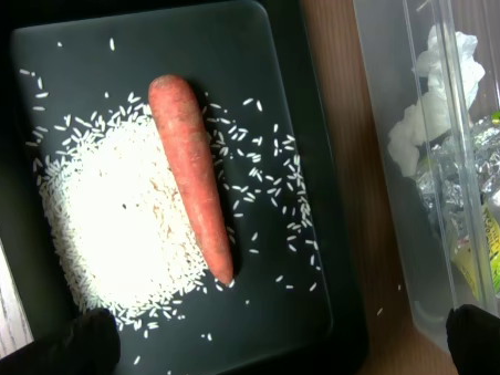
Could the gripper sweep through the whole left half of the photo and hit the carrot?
yes
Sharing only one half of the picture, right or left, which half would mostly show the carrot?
left
